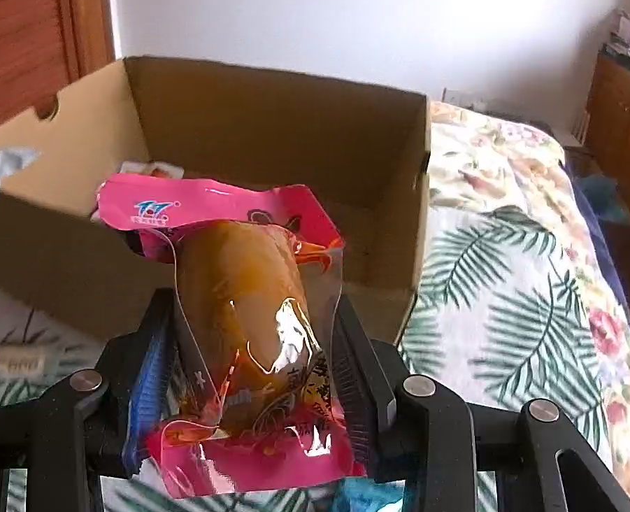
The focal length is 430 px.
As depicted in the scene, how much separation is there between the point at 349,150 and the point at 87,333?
0.27m

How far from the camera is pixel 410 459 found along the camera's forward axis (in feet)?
0.24

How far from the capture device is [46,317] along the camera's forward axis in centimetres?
27.8

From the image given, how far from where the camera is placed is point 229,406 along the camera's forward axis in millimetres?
93

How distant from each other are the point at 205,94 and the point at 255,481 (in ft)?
1.20

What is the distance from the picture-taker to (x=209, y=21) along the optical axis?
1891 millimetres

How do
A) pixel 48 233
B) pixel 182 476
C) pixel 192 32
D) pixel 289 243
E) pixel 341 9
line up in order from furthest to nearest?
pixel 192 32 → pixel 341 9 → pixel 48 233 → pixel 289 243 → pixel 182 476

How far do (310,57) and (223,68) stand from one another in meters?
1.77

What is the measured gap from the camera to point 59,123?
0.31 metres

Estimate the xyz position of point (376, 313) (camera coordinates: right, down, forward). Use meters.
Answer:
(0.025, 0.024, 0.175)

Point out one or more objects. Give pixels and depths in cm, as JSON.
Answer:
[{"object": "small white pack", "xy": [18, 362], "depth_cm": 23.2}]

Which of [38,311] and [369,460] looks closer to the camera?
[369,460]

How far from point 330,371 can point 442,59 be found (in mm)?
2057

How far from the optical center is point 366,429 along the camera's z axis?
8.1cm

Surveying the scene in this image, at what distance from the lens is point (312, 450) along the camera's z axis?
97 millimetres

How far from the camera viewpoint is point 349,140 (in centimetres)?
37.7

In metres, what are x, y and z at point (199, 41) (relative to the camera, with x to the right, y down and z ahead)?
(-0.583, -1.106, 1.971)

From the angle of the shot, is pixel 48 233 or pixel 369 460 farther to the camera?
pixel 48 233
